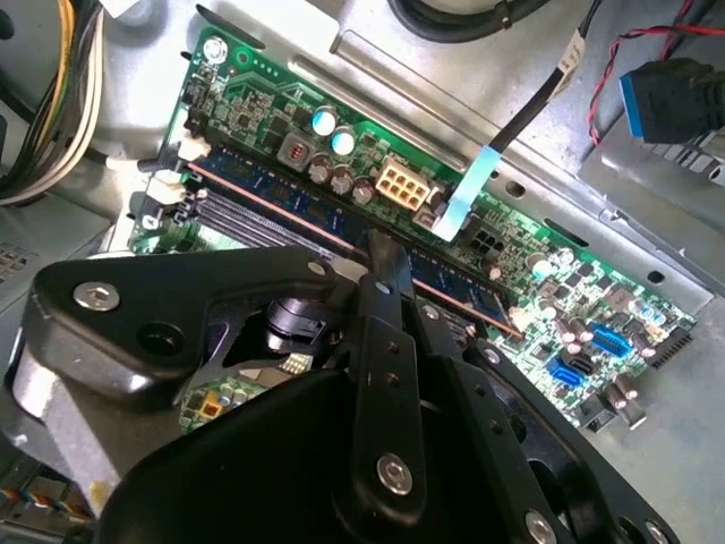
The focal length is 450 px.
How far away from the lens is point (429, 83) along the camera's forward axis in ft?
0.556

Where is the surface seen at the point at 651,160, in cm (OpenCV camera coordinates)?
(9.7, -3.7, 14.8)

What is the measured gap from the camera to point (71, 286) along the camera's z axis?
69mm

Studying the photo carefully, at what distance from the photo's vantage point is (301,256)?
0.116 metres

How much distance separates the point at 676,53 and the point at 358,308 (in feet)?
0.507

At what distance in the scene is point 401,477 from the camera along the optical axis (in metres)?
0.063

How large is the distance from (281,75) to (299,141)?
23mm

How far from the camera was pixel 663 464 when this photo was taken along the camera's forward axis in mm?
199

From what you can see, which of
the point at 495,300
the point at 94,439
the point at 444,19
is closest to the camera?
the point at 94,439

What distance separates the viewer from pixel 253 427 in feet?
0.225

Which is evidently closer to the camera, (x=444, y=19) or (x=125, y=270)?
(x=125, y=270)

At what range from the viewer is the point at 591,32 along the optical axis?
161mm

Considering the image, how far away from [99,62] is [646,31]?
192 millimetres

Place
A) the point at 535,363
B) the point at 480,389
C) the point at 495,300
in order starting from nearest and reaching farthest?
1. the point at 480,389
2. the point at 495,300
3. the point at 535,363

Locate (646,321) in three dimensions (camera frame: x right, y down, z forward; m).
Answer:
(0.132, 0.023, 0.205)

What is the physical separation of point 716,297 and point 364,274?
0.186 meters

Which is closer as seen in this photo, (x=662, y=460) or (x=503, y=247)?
(x=503, y=247)

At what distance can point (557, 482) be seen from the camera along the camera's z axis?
0.300 ft

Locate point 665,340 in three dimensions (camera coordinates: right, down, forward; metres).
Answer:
(0.143, 0.033, 0.209)

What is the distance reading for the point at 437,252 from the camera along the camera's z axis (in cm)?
18.6

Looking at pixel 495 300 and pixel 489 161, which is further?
pixel 495 300

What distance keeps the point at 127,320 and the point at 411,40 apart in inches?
5.60

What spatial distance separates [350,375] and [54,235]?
14.2 centimetres
